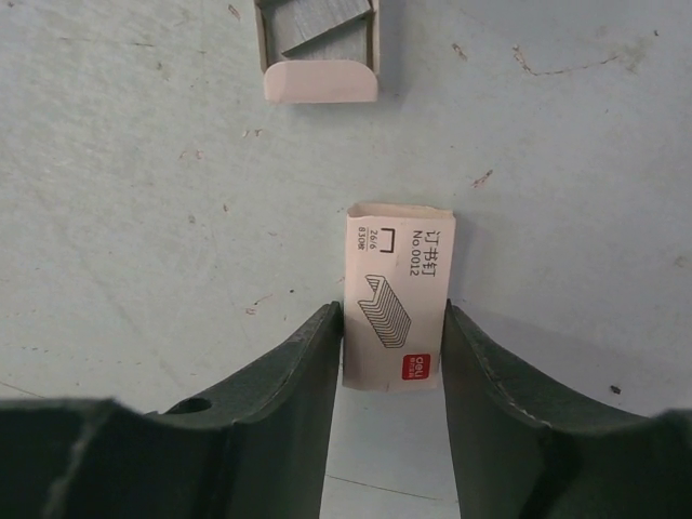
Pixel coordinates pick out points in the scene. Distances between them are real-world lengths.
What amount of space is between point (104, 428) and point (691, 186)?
171 mm

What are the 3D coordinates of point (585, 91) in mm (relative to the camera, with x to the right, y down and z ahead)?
(72, -50, 133)

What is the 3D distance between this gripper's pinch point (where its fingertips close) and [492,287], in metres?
0.036

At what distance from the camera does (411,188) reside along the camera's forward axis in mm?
142

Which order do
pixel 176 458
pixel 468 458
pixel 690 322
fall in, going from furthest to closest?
pixel 690 322 > pixel 468 458 > pixel 176 458

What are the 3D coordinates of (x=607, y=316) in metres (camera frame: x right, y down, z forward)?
(0.091, 0.020, 0.154)

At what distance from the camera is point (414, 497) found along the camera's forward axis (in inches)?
6.92

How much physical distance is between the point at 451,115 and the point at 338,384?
95 mm

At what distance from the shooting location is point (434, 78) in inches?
5.21

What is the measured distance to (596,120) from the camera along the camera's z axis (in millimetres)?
135

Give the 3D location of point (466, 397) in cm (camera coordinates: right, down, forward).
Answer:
(2.4, 2.8, 9.1)

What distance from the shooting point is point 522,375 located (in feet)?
0.279

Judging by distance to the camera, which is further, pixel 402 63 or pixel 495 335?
pixel 495 335

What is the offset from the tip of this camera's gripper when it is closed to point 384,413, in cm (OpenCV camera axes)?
(0.0, 3.8, 1.6)

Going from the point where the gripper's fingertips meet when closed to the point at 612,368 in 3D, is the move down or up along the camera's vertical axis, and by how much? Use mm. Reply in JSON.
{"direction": "down", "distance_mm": 23}

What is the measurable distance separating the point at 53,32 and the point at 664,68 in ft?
0.567

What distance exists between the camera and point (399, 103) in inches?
5.30

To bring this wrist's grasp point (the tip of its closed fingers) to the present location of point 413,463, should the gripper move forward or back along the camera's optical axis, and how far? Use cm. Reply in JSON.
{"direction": "forward", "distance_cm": 2.2}

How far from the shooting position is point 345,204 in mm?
143

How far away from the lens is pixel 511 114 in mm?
135

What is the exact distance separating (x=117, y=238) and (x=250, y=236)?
1.55 inches

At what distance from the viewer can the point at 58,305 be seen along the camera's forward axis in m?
0.153

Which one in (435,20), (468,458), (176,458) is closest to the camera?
(176,458)

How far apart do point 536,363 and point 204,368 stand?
0.374 ft

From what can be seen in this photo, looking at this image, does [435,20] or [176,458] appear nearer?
[176,458]

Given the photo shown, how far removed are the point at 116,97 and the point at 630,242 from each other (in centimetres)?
16.3

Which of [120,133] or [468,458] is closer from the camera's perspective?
[468,458]
